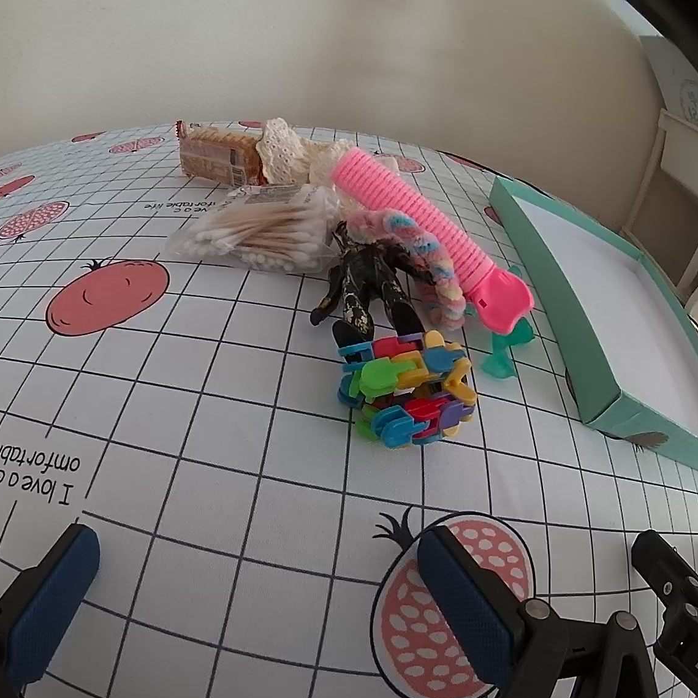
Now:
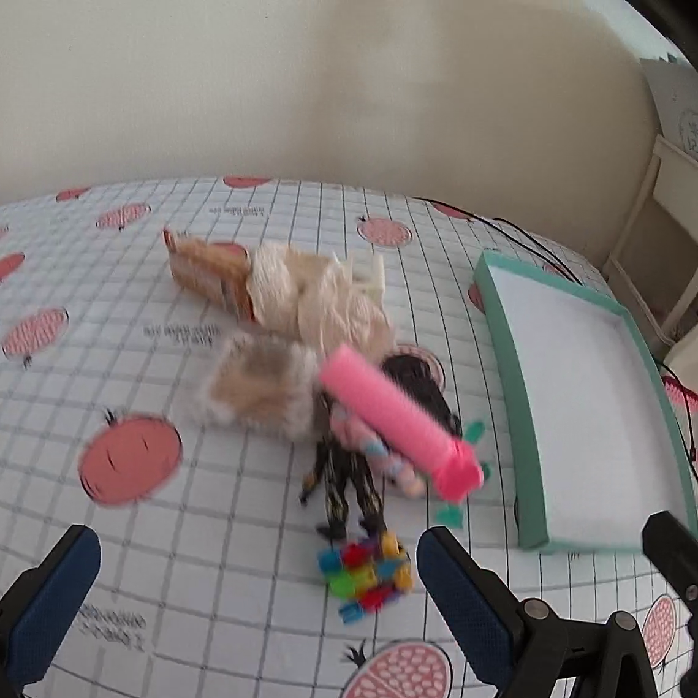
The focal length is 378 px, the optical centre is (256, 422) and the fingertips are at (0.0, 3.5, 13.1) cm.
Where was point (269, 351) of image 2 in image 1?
[277, 189]
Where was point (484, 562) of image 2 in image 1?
[546, 427]
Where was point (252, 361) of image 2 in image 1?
[257, 194]
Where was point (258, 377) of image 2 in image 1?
[264, 202]
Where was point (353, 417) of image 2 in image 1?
[375, 206]
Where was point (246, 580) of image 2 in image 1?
[233, 407]
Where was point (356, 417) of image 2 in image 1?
[378, 204]
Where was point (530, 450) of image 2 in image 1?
[577, 320]
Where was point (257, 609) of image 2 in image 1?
[247, 452]
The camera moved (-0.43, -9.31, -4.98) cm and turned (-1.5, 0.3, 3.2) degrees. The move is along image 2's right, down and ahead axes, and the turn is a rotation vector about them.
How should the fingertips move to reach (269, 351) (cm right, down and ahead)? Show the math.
In image 1: (277, 189)
Lens distortion: too large to triangulate
Depth by eye: about 23.2 cm
Right of the camera = (x - centre x) * depth / focal length = (269 - 256) * 23.2 / 378 = 0.8 cm
Down from the camera = (y - centre y) * depth / focal length = (351 - 422) * 23.2 / 378 = -4.4 cm
Offset = (right, down, depth) - fingertips = (0.8, -4.4, 23.2) - (0.0, 3.5, 13.1) = (0.8, -7.9, 10.1) cm
Would closing now pinch that exact spot? no
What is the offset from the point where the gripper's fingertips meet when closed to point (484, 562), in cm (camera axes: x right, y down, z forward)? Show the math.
In image 1: (546, 427)
Lens distortion: too large to triangulate
Depth by eye: about 18.7 cm
Right of the camera: about 13.8 cm
Down from the camera: about 8.5 cm
Offset = (right, down, depth) - fingertips = (13.8, 8.5, 18.7) - (0.0, 3.5, 13.1) = (13.8, 5.0, 5.6) cm
Would closing now pinch that exact spot? no
